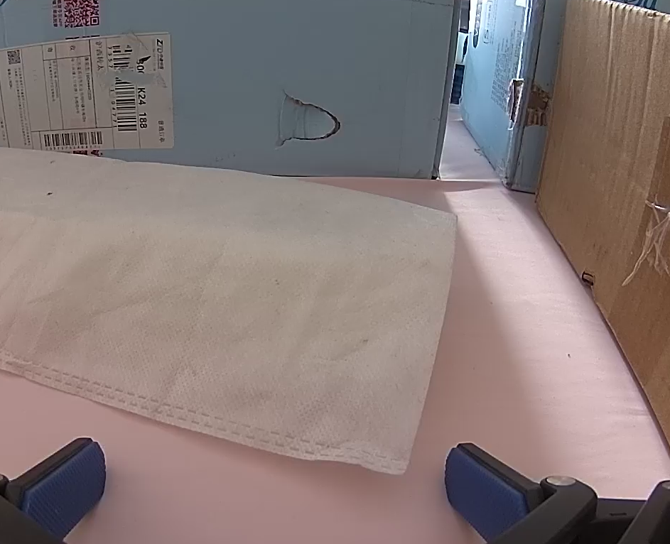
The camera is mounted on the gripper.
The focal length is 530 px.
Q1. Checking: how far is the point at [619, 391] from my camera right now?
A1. About 18.6 cm.

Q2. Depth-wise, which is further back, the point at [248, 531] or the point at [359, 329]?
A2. The point at [359, 329].

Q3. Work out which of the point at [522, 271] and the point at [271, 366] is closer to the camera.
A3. The point at [271, 366].

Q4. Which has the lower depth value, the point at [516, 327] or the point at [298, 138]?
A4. The point at [516, 327].

